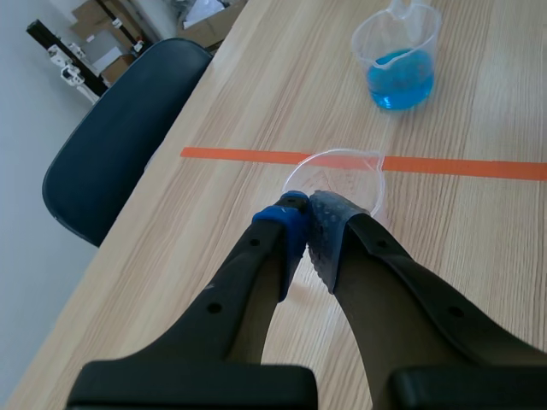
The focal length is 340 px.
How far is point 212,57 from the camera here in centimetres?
68.3

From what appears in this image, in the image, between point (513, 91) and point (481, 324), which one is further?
point (513, 91)

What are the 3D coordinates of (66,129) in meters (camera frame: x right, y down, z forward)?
(-1.058, -0.412, 1.676)

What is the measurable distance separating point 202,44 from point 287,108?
6.418ft

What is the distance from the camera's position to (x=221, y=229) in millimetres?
439

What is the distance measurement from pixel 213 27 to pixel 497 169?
2.153 m

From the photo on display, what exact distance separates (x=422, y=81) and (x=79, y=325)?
1.757 ft

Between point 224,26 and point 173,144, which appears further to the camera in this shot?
point 224,26

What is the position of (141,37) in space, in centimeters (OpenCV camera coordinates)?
(-92.5, -119.5, 228.3)

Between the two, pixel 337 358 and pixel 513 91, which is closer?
pixel 337 358

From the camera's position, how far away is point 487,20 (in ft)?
1.420

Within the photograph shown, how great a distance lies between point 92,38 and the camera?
212.5 centimetres

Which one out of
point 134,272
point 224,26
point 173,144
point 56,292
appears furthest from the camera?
point 224,26

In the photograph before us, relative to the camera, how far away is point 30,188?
147.2 cm

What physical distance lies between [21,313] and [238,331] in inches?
66.19

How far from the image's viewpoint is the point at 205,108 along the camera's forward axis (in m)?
0.597

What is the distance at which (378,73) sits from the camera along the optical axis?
1.227 feet

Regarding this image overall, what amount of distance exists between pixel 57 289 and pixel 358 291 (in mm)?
1713

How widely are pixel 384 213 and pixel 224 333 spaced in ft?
1.037

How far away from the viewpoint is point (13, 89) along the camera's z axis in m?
1.489

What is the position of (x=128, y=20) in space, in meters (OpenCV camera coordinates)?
(-0.986, -1.271, 2.218)

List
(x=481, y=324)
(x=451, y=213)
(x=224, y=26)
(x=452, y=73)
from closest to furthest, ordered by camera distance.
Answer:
(x=481, y=324) < (x=451, y=213) < (x=452, y=73) < (x=224, y=26)

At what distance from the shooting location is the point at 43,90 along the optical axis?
5.268 ft
